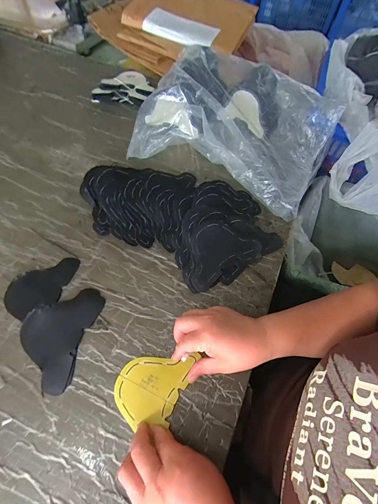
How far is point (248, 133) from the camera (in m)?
0.501
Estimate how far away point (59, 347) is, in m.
0.378
